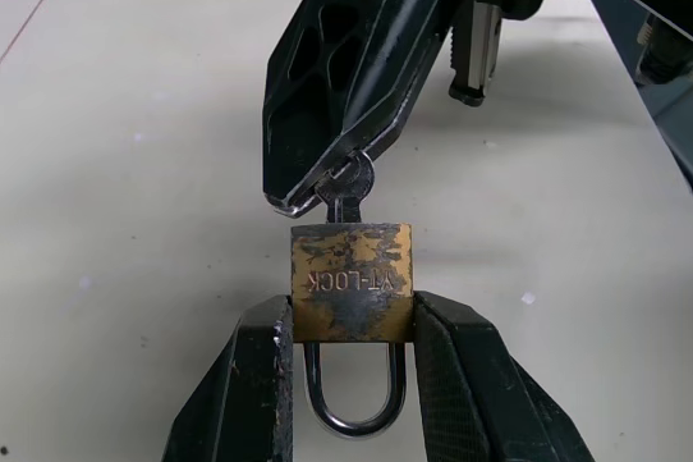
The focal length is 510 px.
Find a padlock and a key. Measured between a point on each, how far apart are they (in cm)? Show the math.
Padlock: at (350, 282), depth ≈ 9.5 cm
Key: at (345, 197), depth ≈ 10.7 cm
Gap in the image plane ≈ 1.8 cm
Depth gap = 10.7 − 9.5 = 1.2 cm
Total distance = √(gap in the image plane² + depth gap²) = √(1.8² + 1.2²) = 2.2 cm
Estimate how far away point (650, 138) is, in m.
0.263
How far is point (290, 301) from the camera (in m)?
0.099
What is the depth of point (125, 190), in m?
0.231
